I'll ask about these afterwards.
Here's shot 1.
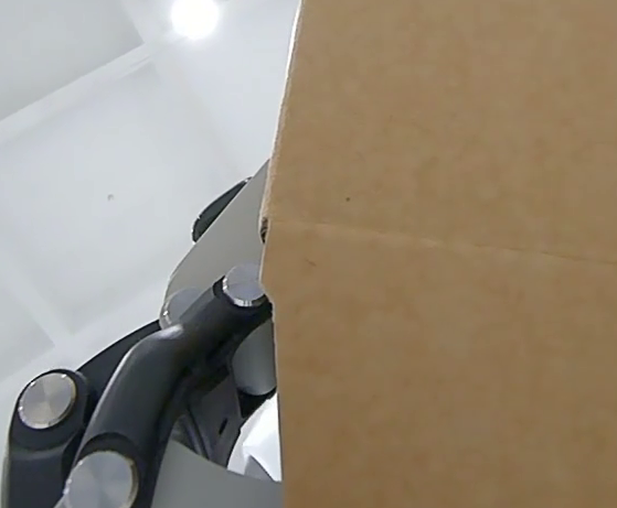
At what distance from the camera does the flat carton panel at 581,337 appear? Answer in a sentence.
The camera is 6.3 cm from the flat carton panel at 581,337.
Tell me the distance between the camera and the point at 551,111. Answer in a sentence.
I'd estimate 7.3 cm.
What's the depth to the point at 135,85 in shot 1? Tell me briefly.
Around 348.6 cm.
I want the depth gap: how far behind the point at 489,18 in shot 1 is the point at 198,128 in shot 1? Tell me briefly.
Roughly 359.4 cm farther from the camera.
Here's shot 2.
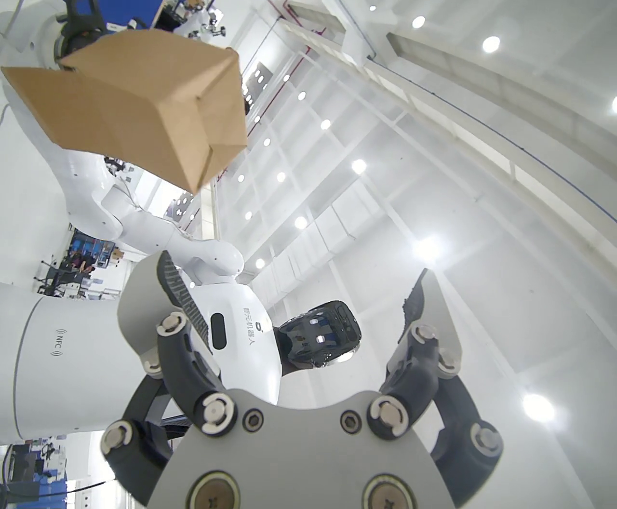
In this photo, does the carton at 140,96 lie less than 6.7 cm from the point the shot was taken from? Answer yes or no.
no
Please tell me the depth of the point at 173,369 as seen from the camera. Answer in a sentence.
Its depth is about 7.2 cm.
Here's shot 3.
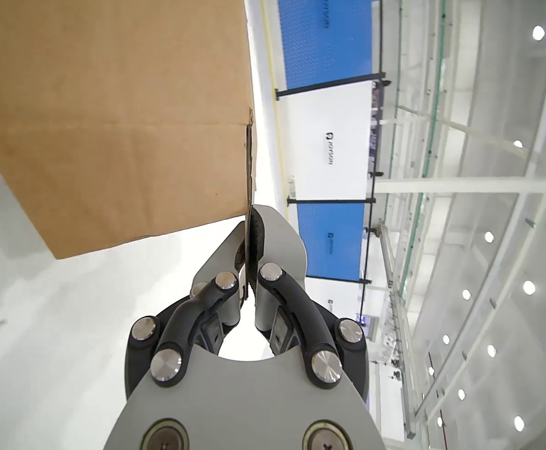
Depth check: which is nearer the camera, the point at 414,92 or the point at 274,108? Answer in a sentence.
That would be the point at 274,108.
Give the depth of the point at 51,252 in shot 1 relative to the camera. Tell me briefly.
393.8 cm or so.
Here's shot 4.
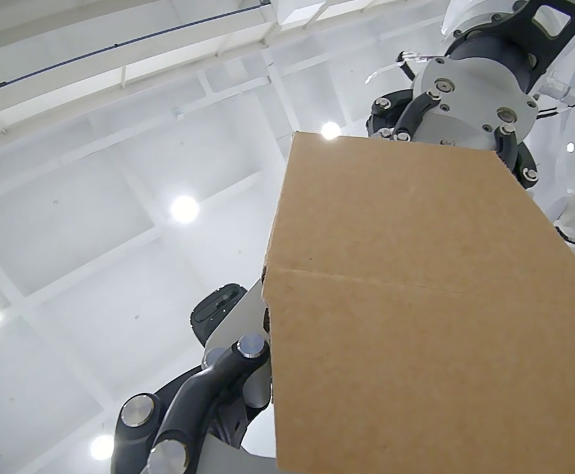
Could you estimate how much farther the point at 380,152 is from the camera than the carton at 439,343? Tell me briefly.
Estimated 5.4 cm.
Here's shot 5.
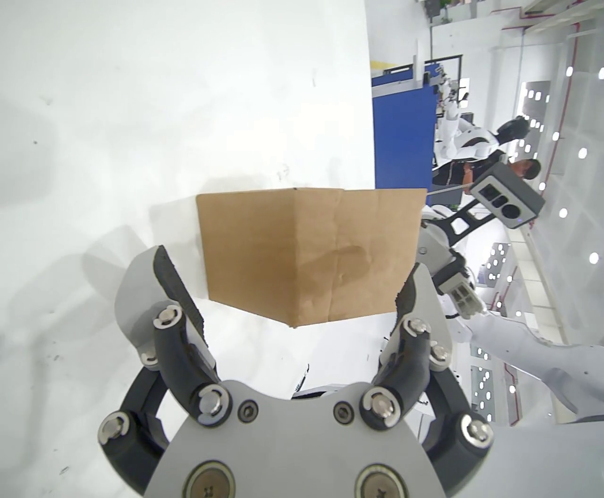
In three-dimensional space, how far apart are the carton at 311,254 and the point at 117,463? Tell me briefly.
Roughly 10.9 cm in a straight line.
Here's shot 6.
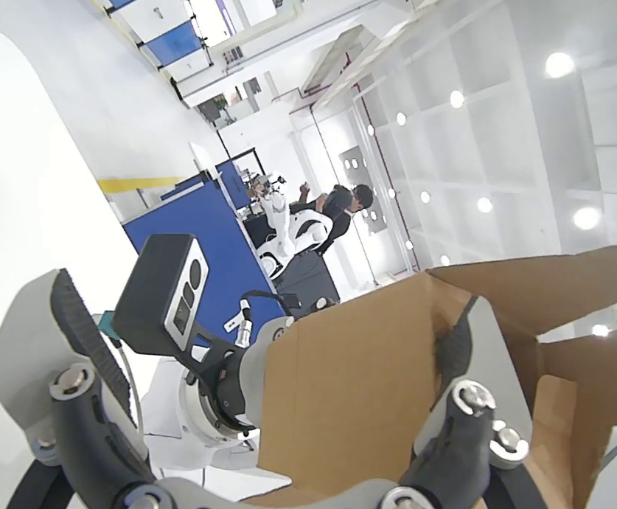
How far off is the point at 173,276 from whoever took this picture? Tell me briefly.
Depth: 18.1 cm.
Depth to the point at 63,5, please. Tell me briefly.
295.0 cm from the camera.
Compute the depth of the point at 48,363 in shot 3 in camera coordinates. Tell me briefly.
Depth: 12.2 cm.
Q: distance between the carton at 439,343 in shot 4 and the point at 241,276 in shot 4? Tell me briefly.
Straight line: 383.9 cm.
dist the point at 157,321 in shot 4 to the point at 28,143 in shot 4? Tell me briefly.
Approximately 229.0 cm.
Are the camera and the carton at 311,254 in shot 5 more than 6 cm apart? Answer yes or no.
yes
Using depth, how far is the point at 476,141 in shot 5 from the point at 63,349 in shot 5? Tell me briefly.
roughly 260.9 cm
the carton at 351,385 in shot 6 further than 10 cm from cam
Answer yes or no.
yes
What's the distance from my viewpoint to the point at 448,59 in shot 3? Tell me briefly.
Roughly 389.7 cm from the viewpoint.
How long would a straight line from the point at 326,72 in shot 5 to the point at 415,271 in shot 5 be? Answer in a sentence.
They're about 32.5 cm apart.
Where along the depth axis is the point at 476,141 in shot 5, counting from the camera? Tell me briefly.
182.9 cm, roughly.
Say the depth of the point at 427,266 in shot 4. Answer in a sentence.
It's 6.7 cm away.
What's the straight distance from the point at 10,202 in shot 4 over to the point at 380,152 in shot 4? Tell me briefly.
About 414.2 cm, straight-line.
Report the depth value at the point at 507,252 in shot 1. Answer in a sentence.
I'd estimate 6.5 cm.
